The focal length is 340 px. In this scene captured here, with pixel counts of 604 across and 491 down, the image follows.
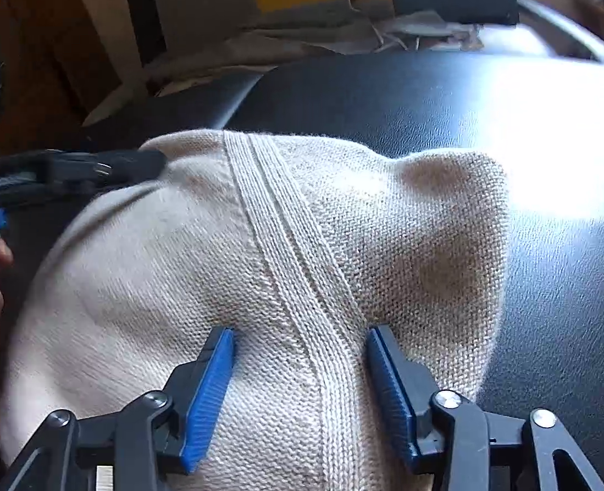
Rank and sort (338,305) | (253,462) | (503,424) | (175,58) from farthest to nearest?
(175,58) → (338,305) → (253,462) → (503,424)

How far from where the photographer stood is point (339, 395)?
0.330 ft

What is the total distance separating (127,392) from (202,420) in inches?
2.48

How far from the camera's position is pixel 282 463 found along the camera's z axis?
0.088 m

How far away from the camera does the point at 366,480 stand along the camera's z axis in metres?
0.079

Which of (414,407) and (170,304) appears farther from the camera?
(170,304)

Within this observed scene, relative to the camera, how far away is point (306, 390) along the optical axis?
104 mm

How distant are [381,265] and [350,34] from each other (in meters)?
0.767

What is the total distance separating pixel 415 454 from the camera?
63mm

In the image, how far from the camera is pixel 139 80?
0.906 metres

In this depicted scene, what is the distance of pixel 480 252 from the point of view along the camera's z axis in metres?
0.115

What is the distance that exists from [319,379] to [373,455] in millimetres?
32

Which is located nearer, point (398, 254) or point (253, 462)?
point (253, 462)

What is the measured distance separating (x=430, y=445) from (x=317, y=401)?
4.3 centimetres

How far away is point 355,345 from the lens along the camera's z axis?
0.375ft

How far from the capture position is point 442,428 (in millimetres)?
68

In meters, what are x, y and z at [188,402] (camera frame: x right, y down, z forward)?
(-0.028, 0.039, 0.075)

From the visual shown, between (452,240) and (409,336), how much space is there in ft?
0.133

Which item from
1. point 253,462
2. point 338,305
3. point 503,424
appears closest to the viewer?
point 503,424

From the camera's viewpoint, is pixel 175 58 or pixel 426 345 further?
pixel 175 58

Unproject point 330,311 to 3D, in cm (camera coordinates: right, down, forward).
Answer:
(1.1, 2.4, 12.3)

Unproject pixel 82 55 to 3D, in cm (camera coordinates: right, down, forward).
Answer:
(-97.9, -84.6, 110.3)

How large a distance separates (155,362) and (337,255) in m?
0.087
